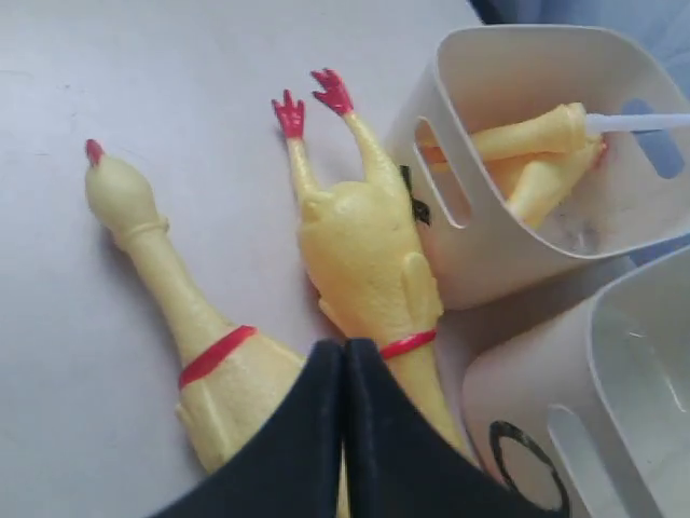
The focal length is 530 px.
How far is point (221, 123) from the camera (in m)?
0.434
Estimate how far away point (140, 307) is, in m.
0.346
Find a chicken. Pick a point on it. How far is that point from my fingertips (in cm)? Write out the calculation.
Where the fingertips would meet: pixel (340, 377), depth ≈ 12.0 cm
Chicken: pixel (368, 267), depth ≈ 33.9 cm
Forward = object depth − fingertip depth = 33.9 − 12.0 = 21.9 cm
Right of the fingertips ≈ 1.7 cm
Down from the fingertips ≈ -1.2 cm
Total distance = √(forward² + right² + down²) = √(21.9² + 1.7² + (-1.2)²) = 22.0 cm
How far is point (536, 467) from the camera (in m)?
0.338
